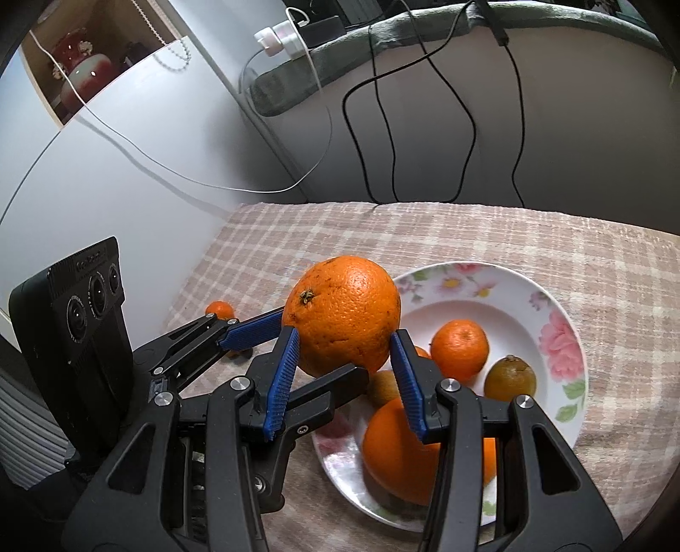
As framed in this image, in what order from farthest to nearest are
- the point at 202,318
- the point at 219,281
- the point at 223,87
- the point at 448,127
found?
the point at 223,87 → the point at 219,281 → the point at 448,127 → the point at 202,318

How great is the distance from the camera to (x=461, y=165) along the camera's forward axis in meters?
0.350

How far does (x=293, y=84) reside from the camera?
0.360 m

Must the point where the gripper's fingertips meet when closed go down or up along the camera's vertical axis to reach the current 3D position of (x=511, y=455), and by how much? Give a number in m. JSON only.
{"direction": "down", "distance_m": 0.019}

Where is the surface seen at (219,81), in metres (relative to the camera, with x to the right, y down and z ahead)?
(-0.257, -0.390, 0.400)

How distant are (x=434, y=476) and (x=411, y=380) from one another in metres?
0.053

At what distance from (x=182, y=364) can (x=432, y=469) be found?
14.5cm

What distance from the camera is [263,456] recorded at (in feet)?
0.238

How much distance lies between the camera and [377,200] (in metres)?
0.515

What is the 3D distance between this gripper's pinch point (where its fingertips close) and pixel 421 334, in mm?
79

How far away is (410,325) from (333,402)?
0.100 m

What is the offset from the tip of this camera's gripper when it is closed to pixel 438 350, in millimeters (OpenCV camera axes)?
(57, 13, 17)

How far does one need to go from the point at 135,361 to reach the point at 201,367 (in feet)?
0.153

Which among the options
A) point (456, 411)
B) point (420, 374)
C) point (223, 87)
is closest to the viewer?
point (456, 411)

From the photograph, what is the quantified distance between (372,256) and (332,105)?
10.94 inches

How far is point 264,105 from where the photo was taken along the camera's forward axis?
0.421 metres

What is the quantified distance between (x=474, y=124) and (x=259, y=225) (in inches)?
14.39

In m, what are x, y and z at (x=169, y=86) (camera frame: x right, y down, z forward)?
(-0.328, -0.344, 0.324)

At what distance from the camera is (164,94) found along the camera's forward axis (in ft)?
1.061

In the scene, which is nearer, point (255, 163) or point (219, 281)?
point (219, 281)

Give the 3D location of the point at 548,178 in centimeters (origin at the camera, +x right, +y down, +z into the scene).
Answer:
(29.4, -12.9, 27.1)

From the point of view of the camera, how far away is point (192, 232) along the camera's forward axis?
1.457 feet

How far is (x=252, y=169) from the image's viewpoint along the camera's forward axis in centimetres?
52.2

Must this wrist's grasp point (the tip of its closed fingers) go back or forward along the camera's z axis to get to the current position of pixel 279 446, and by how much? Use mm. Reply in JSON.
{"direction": "back", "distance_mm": 51}

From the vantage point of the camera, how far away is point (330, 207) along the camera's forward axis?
1.141 ft

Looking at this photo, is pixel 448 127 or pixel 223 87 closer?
pixel 448 127

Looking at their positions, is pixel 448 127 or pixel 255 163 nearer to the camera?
pixel 448 127
